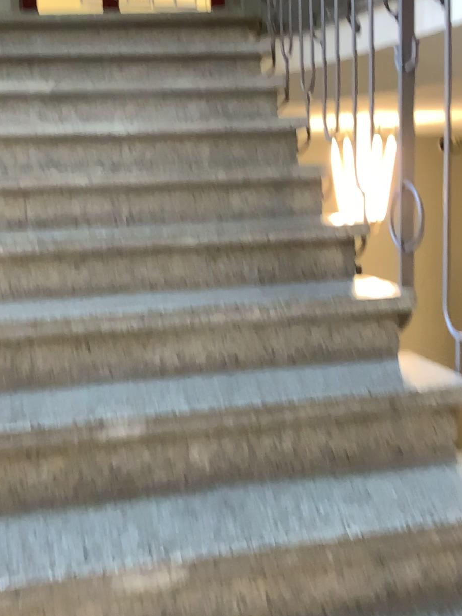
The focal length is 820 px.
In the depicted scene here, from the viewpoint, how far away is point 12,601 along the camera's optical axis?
1359mm

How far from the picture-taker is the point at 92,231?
86.8 inches

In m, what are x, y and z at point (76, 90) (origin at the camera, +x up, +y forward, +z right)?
(0.80, 3.02, -0.57)

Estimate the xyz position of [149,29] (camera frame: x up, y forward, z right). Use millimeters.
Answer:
(1185, 3477, -347)

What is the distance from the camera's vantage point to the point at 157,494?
1.67m

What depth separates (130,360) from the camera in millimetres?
1926

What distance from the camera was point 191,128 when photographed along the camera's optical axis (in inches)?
111

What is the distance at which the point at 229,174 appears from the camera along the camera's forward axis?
2529mm

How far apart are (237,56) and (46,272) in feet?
4.98

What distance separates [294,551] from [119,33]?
2613 mm

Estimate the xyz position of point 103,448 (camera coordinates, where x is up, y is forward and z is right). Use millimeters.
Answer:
(-284, 1649, -257)

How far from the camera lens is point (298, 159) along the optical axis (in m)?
2.61

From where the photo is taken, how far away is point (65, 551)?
1400 mm

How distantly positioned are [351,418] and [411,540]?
348mm

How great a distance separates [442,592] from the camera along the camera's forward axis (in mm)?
1518

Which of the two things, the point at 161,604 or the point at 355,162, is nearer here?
the point at 161,604

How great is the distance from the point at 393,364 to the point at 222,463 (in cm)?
50

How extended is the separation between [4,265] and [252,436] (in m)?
0.87

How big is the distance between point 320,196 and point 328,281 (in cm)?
32
